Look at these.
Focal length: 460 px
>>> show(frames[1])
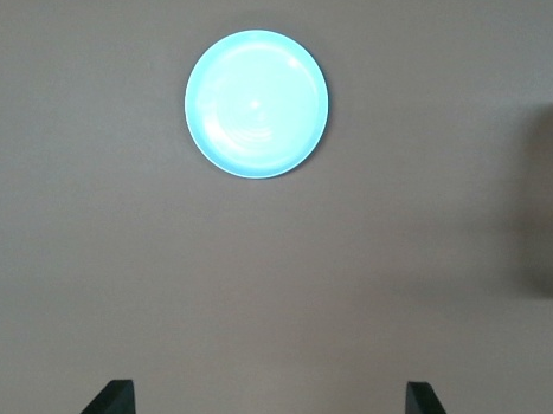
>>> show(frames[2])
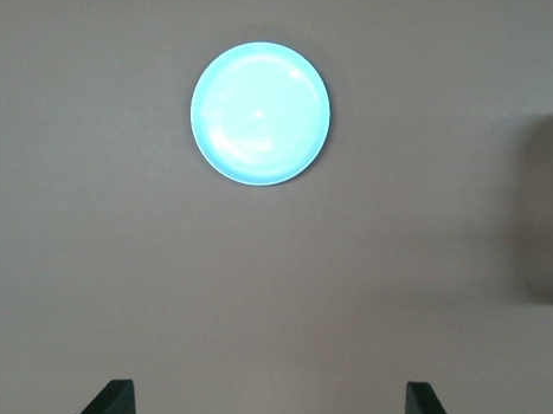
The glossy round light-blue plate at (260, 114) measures 18.6 cm across.
